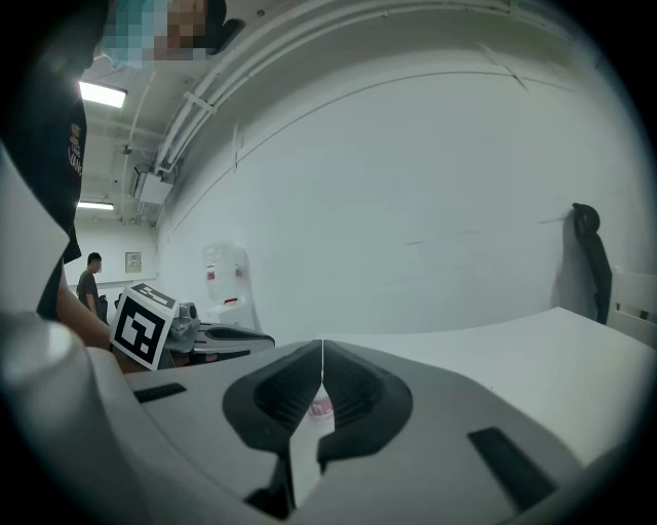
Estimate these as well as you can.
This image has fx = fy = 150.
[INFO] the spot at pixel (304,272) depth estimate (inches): 34.8
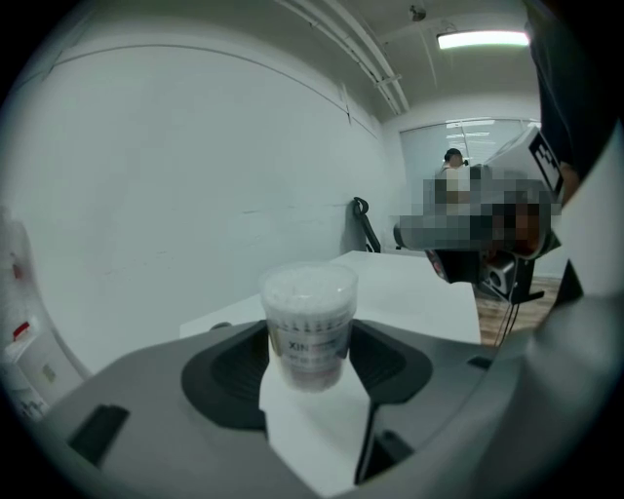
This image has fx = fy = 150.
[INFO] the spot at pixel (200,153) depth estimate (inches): 19.0
